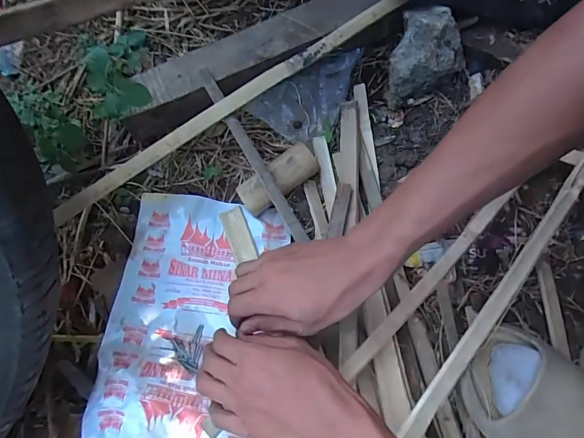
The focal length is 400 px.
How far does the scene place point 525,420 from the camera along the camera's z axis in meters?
0.363

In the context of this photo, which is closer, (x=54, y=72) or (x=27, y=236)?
(x=27, y=236)

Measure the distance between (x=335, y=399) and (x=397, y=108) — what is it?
15.70 inches

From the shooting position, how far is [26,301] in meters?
0.306

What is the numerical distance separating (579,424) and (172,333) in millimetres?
420

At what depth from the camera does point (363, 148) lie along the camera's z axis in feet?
1.705

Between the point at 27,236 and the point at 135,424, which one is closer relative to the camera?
the point at 27,236

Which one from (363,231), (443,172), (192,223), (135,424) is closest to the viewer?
(443,172)

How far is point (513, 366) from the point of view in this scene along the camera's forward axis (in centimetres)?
38.6

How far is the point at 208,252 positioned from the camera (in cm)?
50.7

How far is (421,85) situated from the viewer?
1.764ft

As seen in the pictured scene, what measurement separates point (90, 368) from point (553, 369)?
19.83 inches

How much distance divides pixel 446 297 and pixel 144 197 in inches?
15.97

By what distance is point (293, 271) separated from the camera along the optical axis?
1.126ft

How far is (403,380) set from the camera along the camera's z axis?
0.426 m

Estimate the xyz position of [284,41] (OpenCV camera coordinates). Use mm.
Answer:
(-10, -225, 508)

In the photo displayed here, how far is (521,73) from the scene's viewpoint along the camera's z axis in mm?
255

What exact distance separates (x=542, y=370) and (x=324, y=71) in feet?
1.434

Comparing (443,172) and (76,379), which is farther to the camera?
(76,379)

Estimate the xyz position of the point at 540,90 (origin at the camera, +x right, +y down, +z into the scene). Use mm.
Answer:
(153, -80, 247)

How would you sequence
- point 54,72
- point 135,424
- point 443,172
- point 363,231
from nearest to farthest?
point 443,172 < point 363,231 < point 135,424 < point 54,72

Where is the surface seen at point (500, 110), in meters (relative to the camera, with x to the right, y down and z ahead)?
(0.137, -0.071, 0.262)

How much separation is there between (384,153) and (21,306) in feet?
1.401
